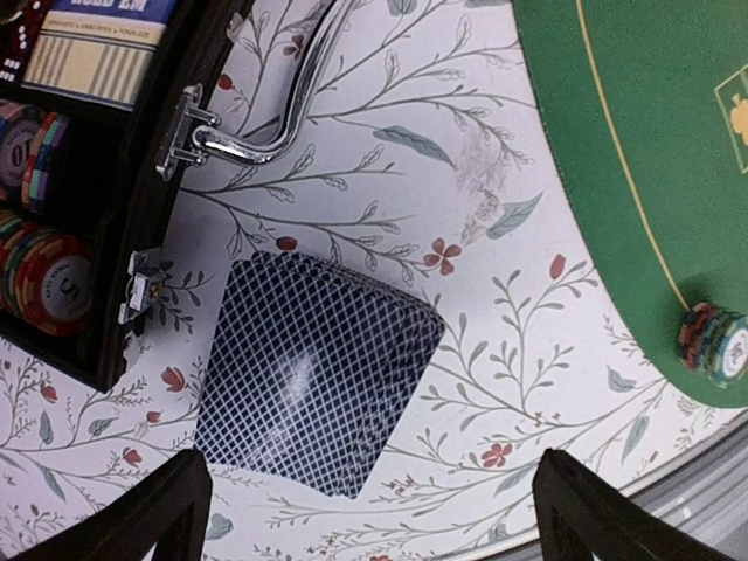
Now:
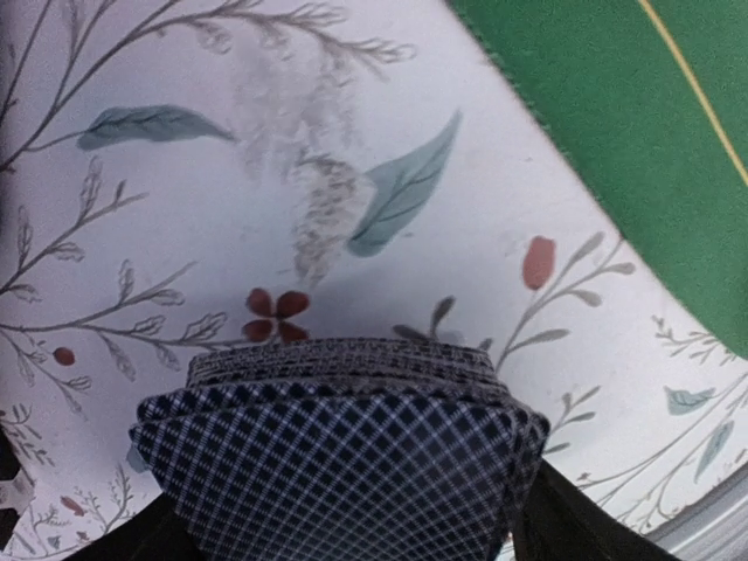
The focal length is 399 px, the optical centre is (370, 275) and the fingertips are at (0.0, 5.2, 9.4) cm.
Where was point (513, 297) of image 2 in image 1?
[544, 279]
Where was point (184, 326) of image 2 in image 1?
[391, 246]
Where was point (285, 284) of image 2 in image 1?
[454, 240]
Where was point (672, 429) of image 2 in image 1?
[610, 401]
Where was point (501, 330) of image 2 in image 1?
[536, 294]
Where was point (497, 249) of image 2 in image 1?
[542, 254]
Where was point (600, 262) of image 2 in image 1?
[582, 275]
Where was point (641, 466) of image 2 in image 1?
[589, 424]
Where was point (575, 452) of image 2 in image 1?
[555, 391]
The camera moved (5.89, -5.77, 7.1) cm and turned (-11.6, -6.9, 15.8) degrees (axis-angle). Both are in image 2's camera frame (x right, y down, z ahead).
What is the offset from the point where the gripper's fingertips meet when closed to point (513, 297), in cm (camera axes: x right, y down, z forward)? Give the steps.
In image 1: (544, 279)
Lens distortion: small
Without the rotation = (544, 279) rotated by (11.6, 6.9, -15.8) degrees = (593, 136)
Parallax in y = 136 − 297 = -161 px
Pixels from centre = 136 − 275 = -139 px
Depth = (focal length × move down − pixels from centre × move ahead) ÷ parallax = (399 × (-5.77) − (-139) × 7.1) ÷ (-161) = (-2302.23 − (-986.9)) ÷ (-161) = -1315.33 ÷ (-161) = 8.2 cm
Right of the camera = (x − centre x) × depth ÷ focal length = (513 − 370) × 8.2 ÷ 399 = 2.9 cm
Down from the camera = (y − centre y) × depth ÷ focal length = (297 − 275) × 8.2 ÷ 399 = 0.5 cm
Offset = (right, down, depth) − fingertips = (2.9, 0.5, 8.2) − (0.0, 5.2, 9.4) = (2.9, -4.7, -1.2) cm
Would the fingertips close on that exact spot? no
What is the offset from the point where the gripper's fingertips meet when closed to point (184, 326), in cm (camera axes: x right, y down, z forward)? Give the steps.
In image 1: (391, 246)
Lens distortion: large, but it mostly cancels out here
Without the rotation = (391, 246) rotated by (11.6, 6.9, -15.8) degrees = (420, 151)
Parallax in x = 420 − 184 = 236 px
Pixels from centre = 420 − 370 = 50 px
Depth = (focal length × move right − pixels from centre × move ahead) ÷ parallax = (399 × 5.89 − 50 × 7.1) ÷ 236 = (2350.11 − 355) ÷ 236 = 1995.11 ÷ 236 = 8.5 cm
Right of the camera ≈ -4.3 cm
Down from the camera ≈ 1.2 cm
Offset = (right, down, depth) − fingertips = (-4.3, 1.2, 8.5) − (0.0, 5.2, 9.4) = (-4.3, -4.0, -0.9) cm
Would the fingertips close on that exact spot? no
